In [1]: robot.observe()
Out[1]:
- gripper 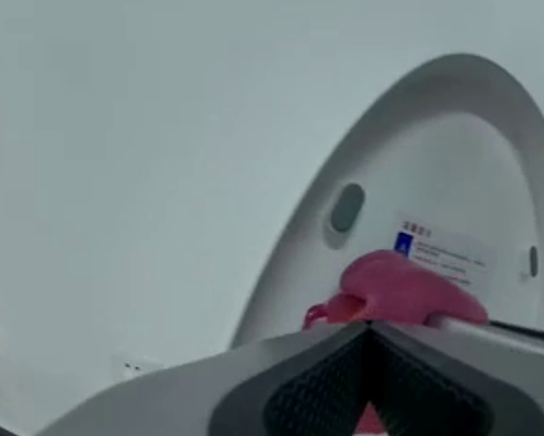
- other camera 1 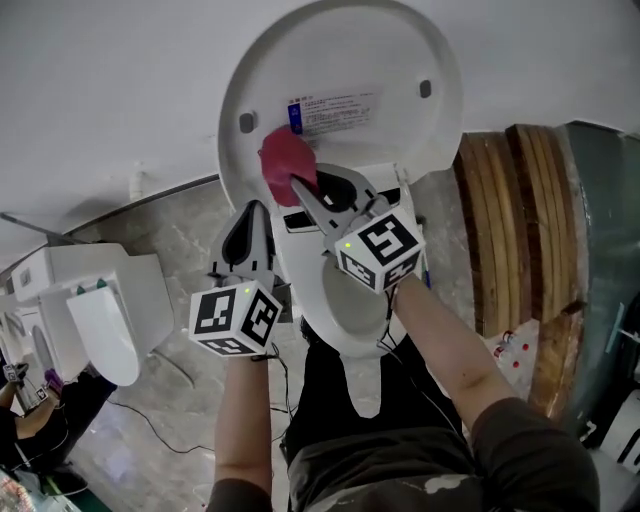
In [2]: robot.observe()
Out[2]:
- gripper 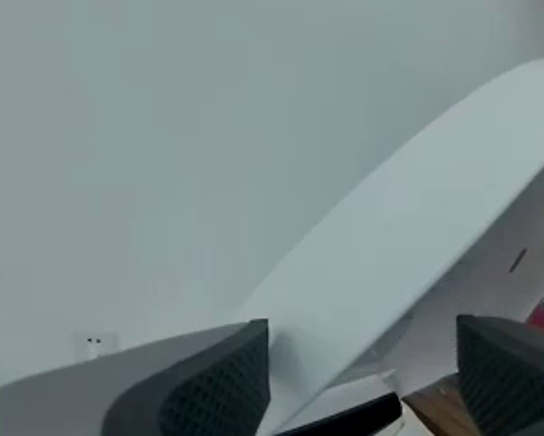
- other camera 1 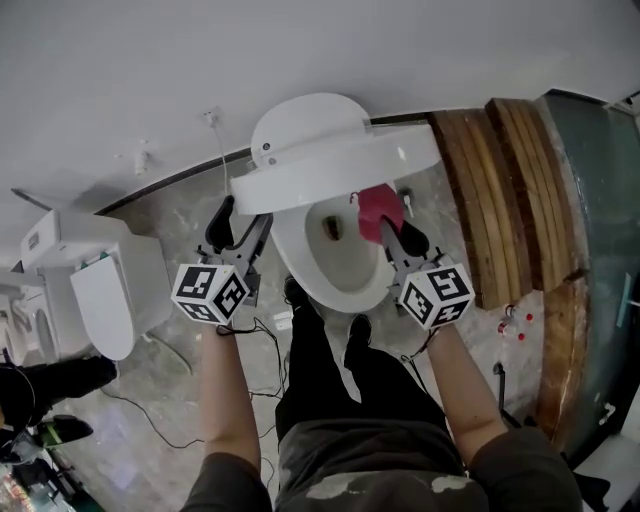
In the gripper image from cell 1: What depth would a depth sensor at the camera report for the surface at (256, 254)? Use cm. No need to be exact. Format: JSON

{"answer_cm": 24}

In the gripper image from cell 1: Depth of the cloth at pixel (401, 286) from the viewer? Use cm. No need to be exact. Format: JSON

{"answer_cm": 14}

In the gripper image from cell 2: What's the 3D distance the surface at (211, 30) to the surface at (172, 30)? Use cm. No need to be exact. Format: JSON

{"answer_cm": 7}

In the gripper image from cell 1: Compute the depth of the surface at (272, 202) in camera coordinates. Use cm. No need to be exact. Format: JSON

{"answer_cm": 24}

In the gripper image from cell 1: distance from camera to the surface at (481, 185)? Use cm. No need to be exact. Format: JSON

{"answer_cm": 23}

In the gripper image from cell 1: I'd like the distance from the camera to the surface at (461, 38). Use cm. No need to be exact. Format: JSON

{"answer_cm": 26}

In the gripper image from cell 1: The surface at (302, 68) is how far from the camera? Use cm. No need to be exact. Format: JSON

{"answer_cm": 24}

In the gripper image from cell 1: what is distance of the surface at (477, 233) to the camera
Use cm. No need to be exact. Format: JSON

{"answer_cm": 24}

